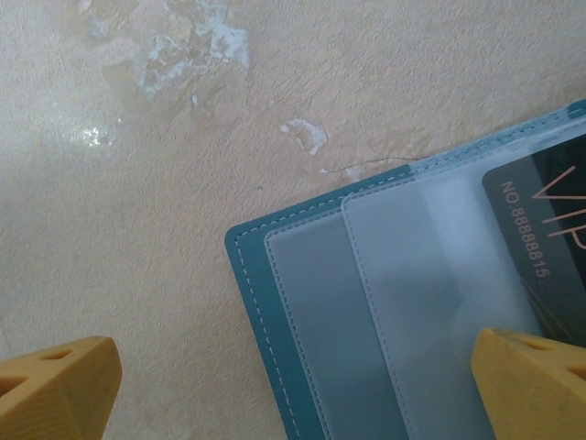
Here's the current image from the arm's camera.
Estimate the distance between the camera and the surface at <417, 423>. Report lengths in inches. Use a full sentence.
Measured from the camera, the surface at <417, 423> is 3.8 inches away.
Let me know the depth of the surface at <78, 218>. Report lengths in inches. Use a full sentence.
The surface at <78, 218> sits 5.0 inches from the camera.
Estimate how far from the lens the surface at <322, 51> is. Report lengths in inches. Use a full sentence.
The estimated depth of the surface at <322, 51> from the camera is 4.5 inches.
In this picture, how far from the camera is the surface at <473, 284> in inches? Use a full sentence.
The surface at <473, 284> sits 3.8 inches from the camera.
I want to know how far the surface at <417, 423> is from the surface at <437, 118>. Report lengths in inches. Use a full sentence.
In the real scene, the surface at <417, 423> and the surface at <437, 118> are separated by 3.4 inches, point to point.
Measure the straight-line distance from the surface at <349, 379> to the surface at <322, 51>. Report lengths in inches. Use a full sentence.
The estimated distance from the surface at <322, 51> to the surface at <349, 379> is 3.9 inches.
